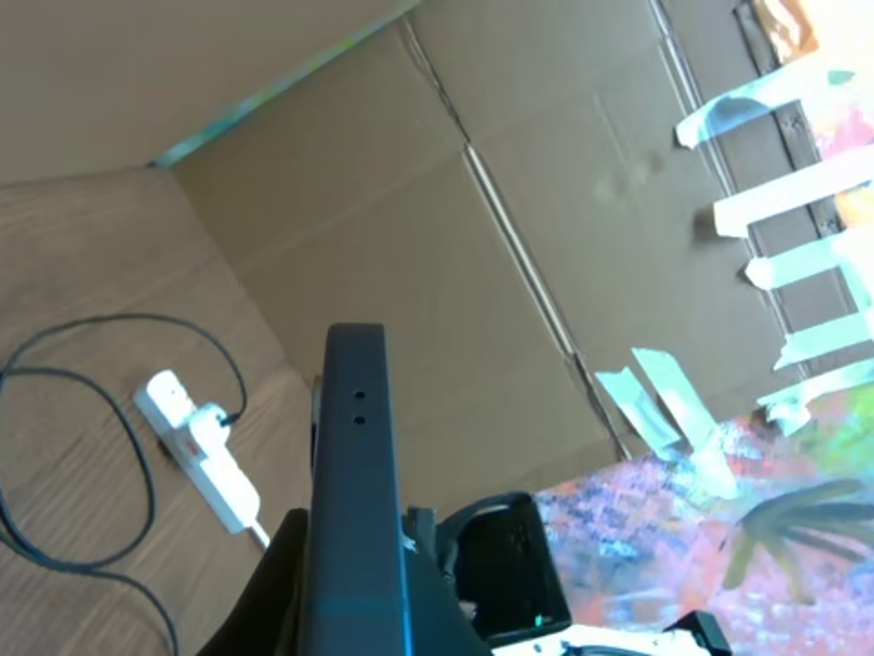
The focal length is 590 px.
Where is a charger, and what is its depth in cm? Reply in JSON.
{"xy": [193, 429], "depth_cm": 64.6}
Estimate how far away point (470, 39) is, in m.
0.867
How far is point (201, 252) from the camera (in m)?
0.957
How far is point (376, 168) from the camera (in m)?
0.937
